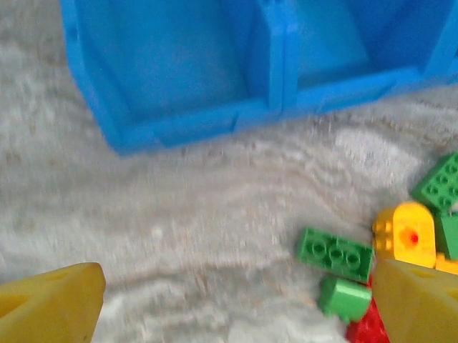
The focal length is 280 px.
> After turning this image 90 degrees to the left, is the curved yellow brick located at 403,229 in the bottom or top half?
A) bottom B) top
B) top
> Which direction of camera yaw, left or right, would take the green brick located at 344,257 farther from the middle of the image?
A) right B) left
B) left
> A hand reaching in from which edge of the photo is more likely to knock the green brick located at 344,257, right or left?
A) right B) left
A) right
